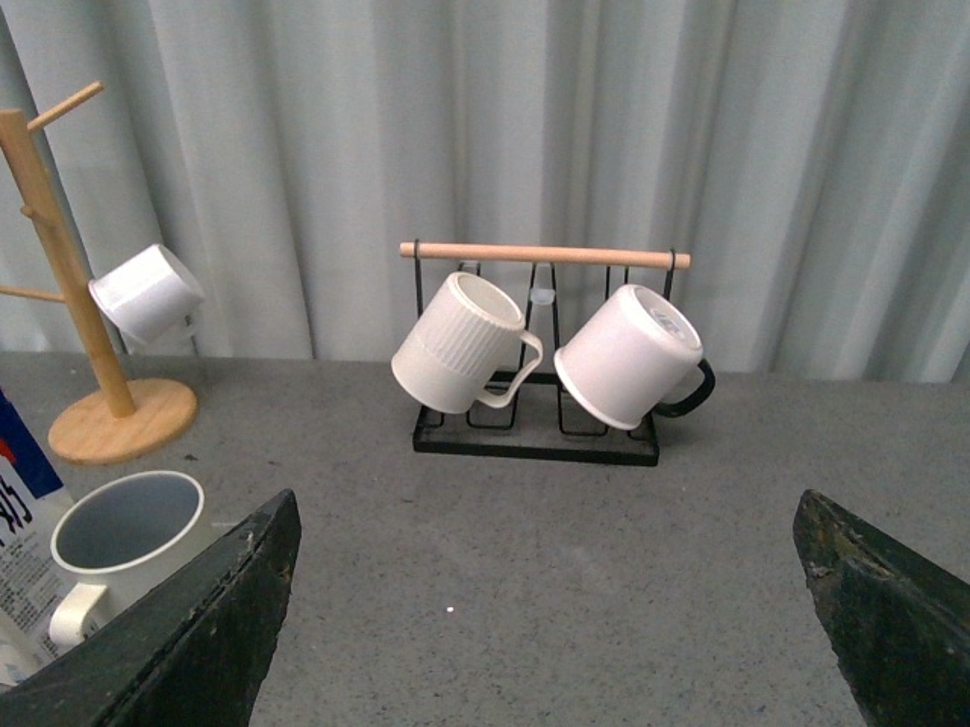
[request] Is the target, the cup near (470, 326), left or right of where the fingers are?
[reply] For the cup near (470, 326), it's left.
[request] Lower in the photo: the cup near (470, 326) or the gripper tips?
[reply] In the photo, the gripper tips appear lower than the cup near (470, 326).
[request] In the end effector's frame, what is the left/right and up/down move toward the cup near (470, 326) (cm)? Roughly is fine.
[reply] It's 2 cm left and 14 cm down.
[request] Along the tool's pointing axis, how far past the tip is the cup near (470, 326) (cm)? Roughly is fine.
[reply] Estimated 35 cm.
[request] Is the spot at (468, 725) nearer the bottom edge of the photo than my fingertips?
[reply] Yes.
